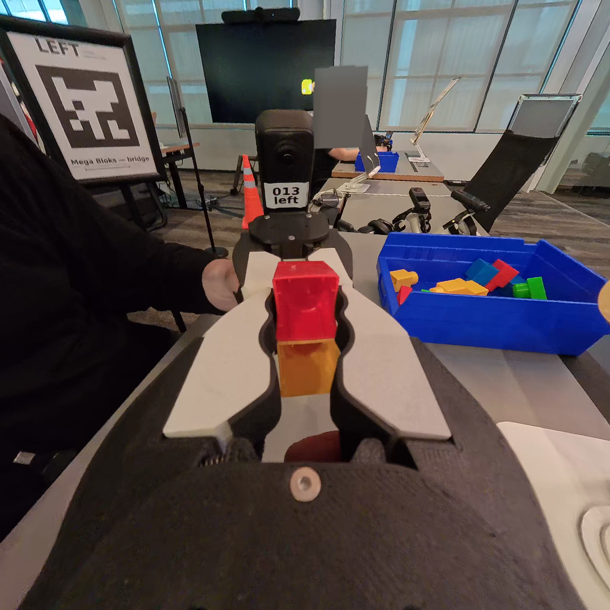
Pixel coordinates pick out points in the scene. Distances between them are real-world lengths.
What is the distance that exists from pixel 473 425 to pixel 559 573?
2.6 cm

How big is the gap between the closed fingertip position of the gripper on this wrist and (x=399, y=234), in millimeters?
419

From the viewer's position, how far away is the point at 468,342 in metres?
0.391

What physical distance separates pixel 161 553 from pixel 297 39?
425.1cm

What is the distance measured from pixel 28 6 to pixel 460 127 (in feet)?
21.505

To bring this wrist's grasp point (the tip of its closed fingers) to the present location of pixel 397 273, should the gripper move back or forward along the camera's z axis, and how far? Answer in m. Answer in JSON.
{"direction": "forward", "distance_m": 0.363}

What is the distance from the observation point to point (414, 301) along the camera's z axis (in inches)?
13.63

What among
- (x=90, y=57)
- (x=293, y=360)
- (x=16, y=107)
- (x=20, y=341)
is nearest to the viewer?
(x=293, y=360)

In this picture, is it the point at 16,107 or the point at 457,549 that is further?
the point at 16,107

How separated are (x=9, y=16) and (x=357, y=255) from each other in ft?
2.732

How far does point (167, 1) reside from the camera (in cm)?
378.9

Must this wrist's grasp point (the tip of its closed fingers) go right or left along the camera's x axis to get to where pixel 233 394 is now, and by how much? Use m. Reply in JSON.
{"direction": "left", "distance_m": 0.021}

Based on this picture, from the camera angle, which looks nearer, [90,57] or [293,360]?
[293,360]

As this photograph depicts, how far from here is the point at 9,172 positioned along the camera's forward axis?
24.3 cm

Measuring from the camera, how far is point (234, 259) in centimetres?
20.4

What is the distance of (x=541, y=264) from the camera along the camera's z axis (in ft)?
1.523

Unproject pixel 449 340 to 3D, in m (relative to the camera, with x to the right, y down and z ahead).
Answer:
(0.222, 0.054, 0.393)

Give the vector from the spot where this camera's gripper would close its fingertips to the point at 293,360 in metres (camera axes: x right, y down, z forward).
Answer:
(-0.007, 0.037, -0.009)

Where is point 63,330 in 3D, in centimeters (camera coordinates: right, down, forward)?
(-26.1, 2.7, 27.6)

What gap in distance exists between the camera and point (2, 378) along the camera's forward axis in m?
0.225

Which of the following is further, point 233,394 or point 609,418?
point 609,418

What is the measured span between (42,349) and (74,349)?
30 mm

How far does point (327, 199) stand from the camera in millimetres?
1270

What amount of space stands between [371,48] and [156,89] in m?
3.662

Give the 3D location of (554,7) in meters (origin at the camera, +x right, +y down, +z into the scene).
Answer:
(3.186, -3.799, 3.271)

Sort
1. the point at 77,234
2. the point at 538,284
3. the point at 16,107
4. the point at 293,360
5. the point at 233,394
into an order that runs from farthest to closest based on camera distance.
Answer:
the point at 16,107 → the point at 538,284 → the point at 77,234 → the point at 293,360 → the point at 233,394

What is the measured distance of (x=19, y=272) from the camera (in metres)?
0.240
